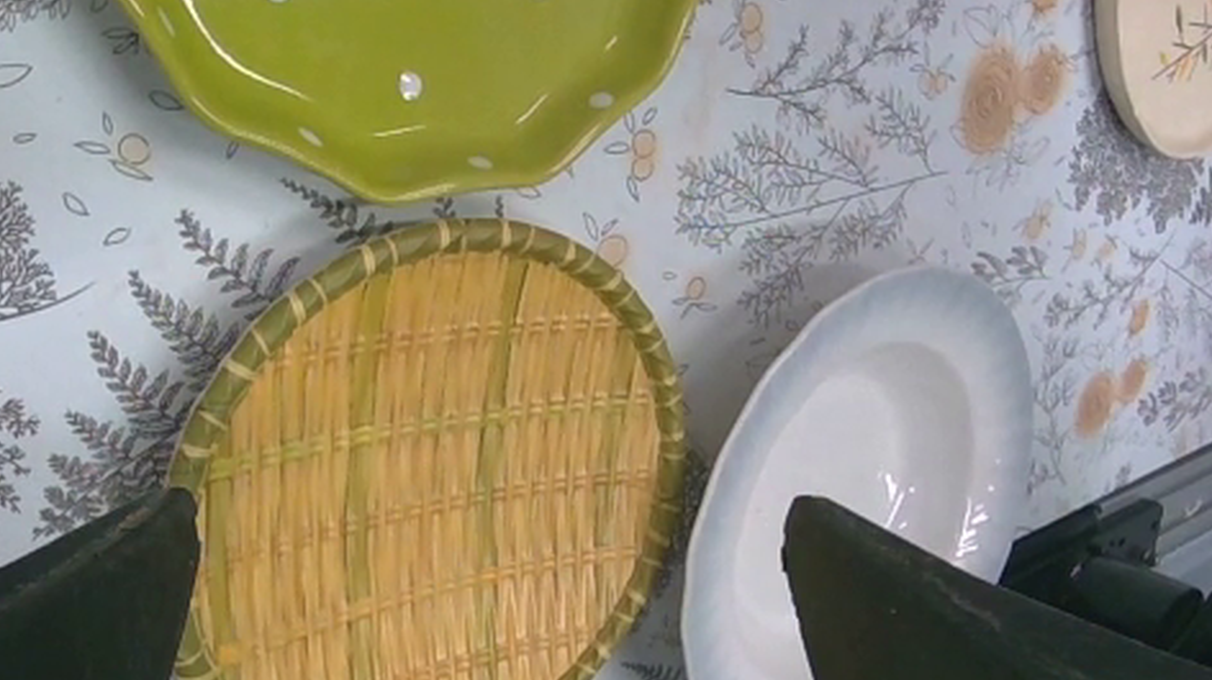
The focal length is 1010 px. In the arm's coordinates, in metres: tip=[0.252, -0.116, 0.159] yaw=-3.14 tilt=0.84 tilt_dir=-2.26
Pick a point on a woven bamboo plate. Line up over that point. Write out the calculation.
Woven bamboo plate: pixel (430, 460)
Going straight down, the gripper lands at: (178, 340)
Gap right in the picture ≈ 0.071 m
Gap up in the picture ≈ -0.044 m
Picture right, in the arm's axes = (cos(yaw), sin(yaw)) = (cos(-3.14), sin(-3.14)) = (-1.000, -0.002)
Picture up, in the arm's axes = (-sin(yaw), cos(yaw)) = (0.002, -1.000)
Move = gap right * picture right + gap up * picture up = 0.071 * (-1.000, -0.002) + (-0.044) * (0.002, -1.000) = (-0.071, 0.044) m
New position = tip + move = (0.252, -0.116) + (-0.071, 0.044) = (0.181, -0.072) m
Distance to move = sqrt((-0.071)^2 + 0.044^2) = 0.084 m
Lined up before moving (within 0.02 m)? 0.084 >= 0.02, so no
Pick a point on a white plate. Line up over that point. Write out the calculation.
White plate: pixel (892, 414)
Going straight down, the gripper lands at: (178, 340)
Gap right in the picture ≈ 0.296 m
Gap up in the picture ≈ -0.065 m
Picture right, in the arm's axes = (cos(yaw), sin(yaw)) = (cos(-3.14), sin(-3.14)) = (-1.000, -0.002)
Picture up, in the arm's axes = (-sin(yaw), cos(yaw)) = (0.002, -1.000)
Move = gap right * picture right + gap up * picture up = 0.296 * (-1.000, -0.002) + (-0.065) * (0.002, -1.000) = (-0.296, 0.064) m
New position = tip + move = (0.252, -0.116) + (-0.296, 0.064) = (-0.044, -0.052) m
Distance to move = sqrt((-0.296)^2 + 0.064^2) = 0.303 m
Lined up before moving (within 0.02 m)? 0.303 >= 0.02, so no
